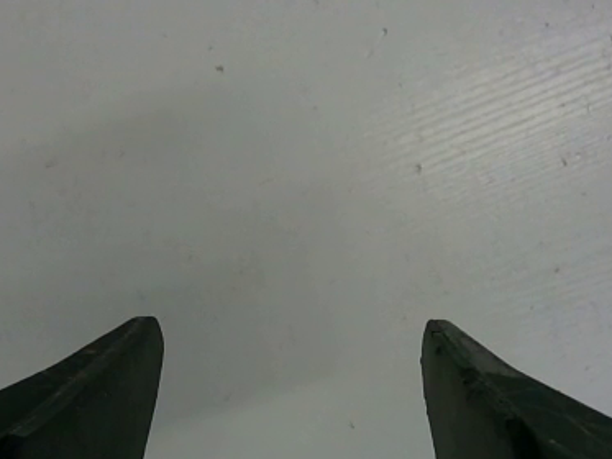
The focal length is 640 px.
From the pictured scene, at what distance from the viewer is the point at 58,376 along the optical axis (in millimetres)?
107

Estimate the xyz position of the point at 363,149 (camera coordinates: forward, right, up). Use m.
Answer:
(0.298, 0.026, 0.037)

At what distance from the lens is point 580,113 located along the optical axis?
0.292 metres

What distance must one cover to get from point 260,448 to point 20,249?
0.152 meters

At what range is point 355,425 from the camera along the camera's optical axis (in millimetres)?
313

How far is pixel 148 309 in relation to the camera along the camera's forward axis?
1.018 ft

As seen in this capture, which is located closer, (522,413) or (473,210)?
(522,413)

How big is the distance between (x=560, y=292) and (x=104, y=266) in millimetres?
218

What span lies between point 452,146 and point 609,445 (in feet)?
0.769

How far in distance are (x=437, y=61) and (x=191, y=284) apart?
0.504 feet

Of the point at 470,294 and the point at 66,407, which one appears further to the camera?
the point at 470,294

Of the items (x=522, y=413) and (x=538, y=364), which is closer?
(x=522, y=413)

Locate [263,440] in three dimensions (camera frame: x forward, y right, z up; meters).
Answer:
(0.316, -0.021, -0.104)

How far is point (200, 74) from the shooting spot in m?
0.297

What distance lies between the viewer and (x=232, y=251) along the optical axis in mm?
305

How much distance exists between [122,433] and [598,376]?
0.257 meters

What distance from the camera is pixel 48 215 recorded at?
0.307 metres

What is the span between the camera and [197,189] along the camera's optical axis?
0.303 m

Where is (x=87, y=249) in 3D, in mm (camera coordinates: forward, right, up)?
(308, -105, -9)

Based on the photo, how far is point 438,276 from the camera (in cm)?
30.3

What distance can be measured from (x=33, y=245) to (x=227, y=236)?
0.094 meters
